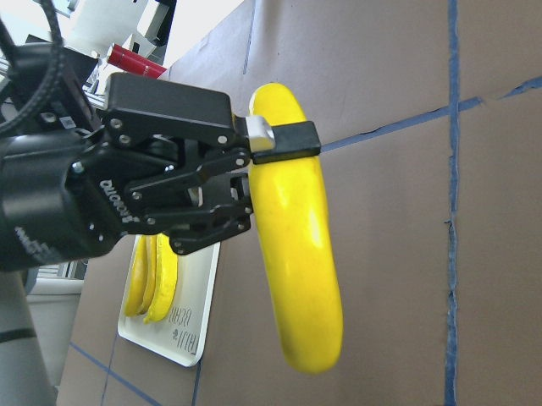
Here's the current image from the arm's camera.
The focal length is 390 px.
The nearer to the camera, of the surface at (522,359) and the surface at (8,192), is the surface at (8,192).
The distance between the lens and the surface at (194,203) is 0.250 m.
In this image, the depth of the surface at (192,234) is roughly 0.266 m.
The distance between the lens and the surface at (166,388) is 0.667 m.
Taking depth into account, the surface at (8,192) and the surface at (192,234) are 0.108 m apart.
For the surface at (10,303) versus the surface at (166,327), the deeper object is the surface at (166,327).
The surface at (10,303) and the surface at (522,359) are 0.367 m apart.
